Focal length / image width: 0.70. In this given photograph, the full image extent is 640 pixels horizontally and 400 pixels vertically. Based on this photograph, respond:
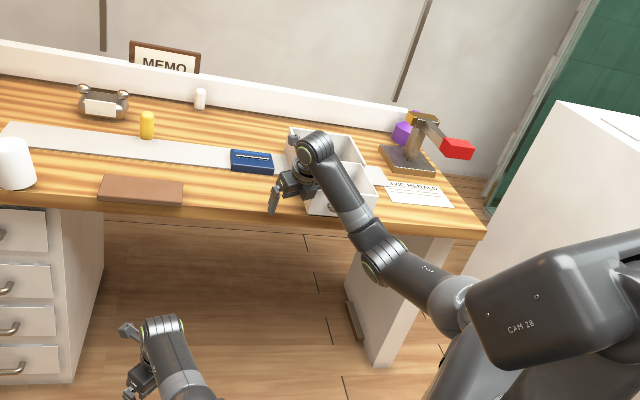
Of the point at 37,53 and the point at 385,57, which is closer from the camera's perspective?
the point at 37,53

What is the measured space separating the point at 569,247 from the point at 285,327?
1.591 metres

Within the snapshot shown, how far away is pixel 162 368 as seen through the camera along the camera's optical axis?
0.724m

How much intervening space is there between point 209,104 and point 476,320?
4.455 feet

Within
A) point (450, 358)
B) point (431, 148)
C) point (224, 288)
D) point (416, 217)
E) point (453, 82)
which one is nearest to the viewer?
point (450, 358)

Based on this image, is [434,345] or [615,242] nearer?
[615,242]

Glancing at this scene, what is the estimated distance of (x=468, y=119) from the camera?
3.211 metres

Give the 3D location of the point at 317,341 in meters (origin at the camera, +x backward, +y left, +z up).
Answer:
(-1.780, 0.010, -0.561)

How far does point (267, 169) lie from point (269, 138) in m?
0.244

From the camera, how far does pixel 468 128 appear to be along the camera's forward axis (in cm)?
325.5

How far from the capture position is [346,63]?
9.167 feet

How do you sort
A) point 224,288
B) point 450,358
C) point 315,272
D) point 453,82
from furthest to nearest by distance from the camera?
1. point 453,82
2. point 315,272
3. point 224,288
4. point 450,358

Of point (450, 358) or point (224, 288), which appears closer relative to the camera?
point (450, 358)

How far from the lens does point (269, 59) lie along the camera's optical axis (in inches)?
105.69

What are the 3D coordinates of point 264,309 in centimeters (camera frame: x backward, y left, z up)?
(-185.1, 22.9, -45.1)

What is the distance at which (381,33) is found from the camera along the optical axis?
8.960ft

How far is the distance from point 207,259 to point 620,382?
1.838m

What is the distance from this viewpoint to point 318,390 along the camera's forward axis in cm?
159.8

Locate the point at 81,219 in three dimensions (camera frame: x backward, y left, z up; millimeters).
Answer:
(-1303, 692, -57)

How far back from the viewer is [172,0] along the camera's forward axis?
2.403 metres

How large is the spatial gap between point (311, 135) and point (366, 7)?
1.963 metres

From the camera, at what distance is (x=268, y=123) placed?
1.562 meters

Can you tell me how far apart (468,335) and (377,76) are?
8.368 feet
